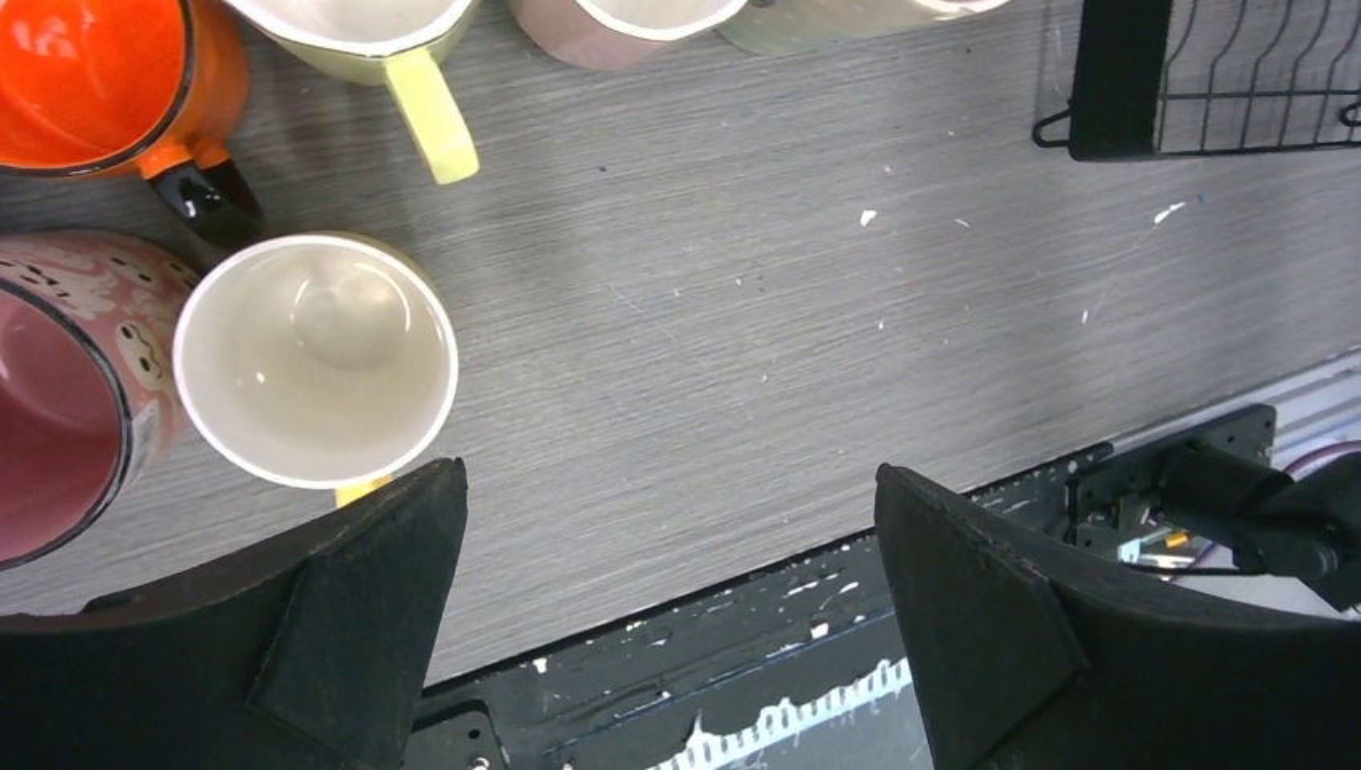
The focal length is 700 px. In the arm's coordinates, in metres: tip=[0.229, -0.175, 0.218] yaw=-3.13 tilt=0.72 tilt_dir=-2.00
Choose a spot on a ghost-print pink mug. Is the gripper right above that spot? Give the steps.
Ghost-print pink mug: pixel (97, 287)
Where the gripper would land: (525, 335)
Error right in the picture: about -0.136 m
Error up in the picture: about 0.035 m
Picture right, in the arm's axes = (cos(yaw), sin(yaw)) = (cos(-3.13), sin(-3.13)) = (-1.000, -0.012)
Picture up, in the arm's axes = (-sin(yaw), cos(yaw)) = (0.012, -1.000)
Move = error right * picture right + error up * picture up = -0.136 * (-1.000, -0.012) + 0.035 * (0.012, -1.000) = (0.136, -0.033) m
Target = tip + move = (0.229, -0.175) + (0.136, -0.033) = (0.365, -0.208) m
Distance to move = sqrt(0.136^2 + (-0.033)^2) = 0.140 m
Lined up (within 0.02 m)? 0.140 >= 0.02, so no
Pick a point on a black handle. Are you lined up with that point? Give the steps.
Black handle: pixel (211, 196)
Where the gripper would land: (525, 335)
Error right in the picture: about -0.107 m
Error up in the picture: about 0.061 m
Picture right, in the arm's axes = (cos(yaw), sin(yaw)) = (cos(-3.13), sin(-3.13)) = (-1.000, -0.012)
Picture up, in the arm's axes = (-sin(yaw), cos(yaw)) = (0.012, -1.000)
Move = error right * picture right + error up * picture up = -0.107 * (-1.000, -0.012) + 0.061 * (0.012, -1.000) = (0.108, -0.060) m
Target = tip + move = (0.229, -0.175) + (0.108, -0.060) = (0.337, -0.235) m
Distance to move = sqrt(0.108^2 + (-0.060)^2) = 0.124 m
Lined up (within 0.02 m)? 0.124 >= 0.02, so no
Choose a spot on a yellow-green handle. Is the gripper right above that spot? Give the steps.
Yellow-green handle: pixel (418, 87)
Where the gripper would land: (525, 335)
Error right in the picture: about -0.043 m
Error up in the picture: about 0.093 m
Picture right, in the arm's axes = (cos(yaw), sin(yaw)) = (cos(-3.13), sin(-3.13)) = (-1.000, -0.012)
Picture up, in the arm's axes = (-sin(yaw), cos(yaw)) = (0.012, -1.000)
Move = error right * picture right + error up * picture up = -0.043 * (-1.000, -0.012) + 0.093 * (0.012, -1.000) = (0.044, -0.092) m
Target = tip + move = (0.229, -0.175) + (0.044, -0.092) = (0.273, -0.267) m
Distance to move = sqrt(0.044^2 + (-0.092)^2) = 0.102 m
Lined up (within 0.02 m)? 0.102 >= 0.02, so no
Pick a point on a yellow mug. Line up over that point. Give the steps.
Yellow mug: pixel (376, 44)
Where the gripper would land: (525, 335)
Error right in the picture: about -0.053 m
Error up in the picture: about 0.101 m
Picture right, in the arm's axes = (cos(yaw), sin(yaw)) = (cos(-3.13), sin(-3.13)) = (-1.000, -0.012)
Picture up, in the arm's axes = (-sin(yaw), cos(yaw)) = (0.012, -1.000)
Move = error right * picture right + error up * picture up = -0.053 * (-1.000, -0.012) + 0.101 * (0.012, -1.000) = (0.054, -0.100) m
Target = tip + move = (0.229, -0.175) + (0.054, -0.100) = (0.283, -0.275) m
Distance to move = sqrt(0.054^2 + (-0.100)^2) = 0.114 m
Lined up before moving (within 0.02 m)? 0.114 >= 0.02, so no
